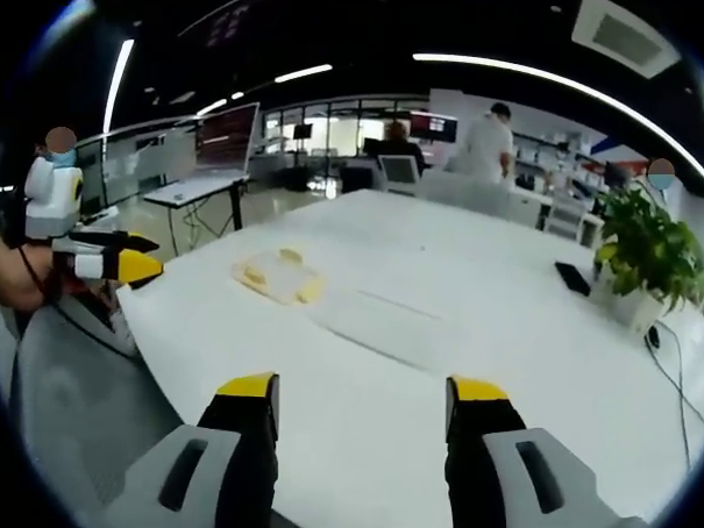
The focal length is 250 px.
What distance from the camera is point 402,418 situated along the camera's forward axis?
0.706 ft

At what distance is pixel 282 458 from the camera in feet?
0.55

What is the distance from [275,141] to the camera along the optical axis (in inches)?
192.28

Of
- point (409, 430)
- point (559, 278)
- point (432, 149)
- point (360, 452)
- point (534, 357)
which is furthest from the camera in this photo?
point (432, 149)

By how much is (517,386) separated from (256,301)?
1.339 ft

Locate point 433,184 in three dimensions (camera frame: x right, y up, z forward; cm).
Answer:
(40.3, 39.9, 113.9)

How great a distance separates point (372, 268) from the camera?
19.80 inches

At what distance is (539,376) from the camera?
24.1cm

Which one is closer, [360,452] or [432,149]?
[360,452]

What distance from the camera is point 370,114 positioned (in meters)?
4.91

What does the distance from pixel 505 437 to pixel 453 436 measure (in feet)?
0.07

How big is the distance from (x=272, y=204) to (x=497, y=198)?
3713 mm

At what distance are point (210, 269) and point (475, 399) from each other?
53.7 cm

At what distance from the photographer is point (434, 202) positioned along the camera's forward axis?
1.12 m

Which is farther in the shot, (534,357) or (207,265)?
(207,265)

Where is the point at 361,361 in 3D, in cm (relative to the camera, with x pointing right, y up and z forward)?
(1.1, -12.0, 28.8)

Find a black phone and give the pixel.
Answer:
[573, 279]

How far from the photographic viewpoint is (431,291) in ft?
1.41
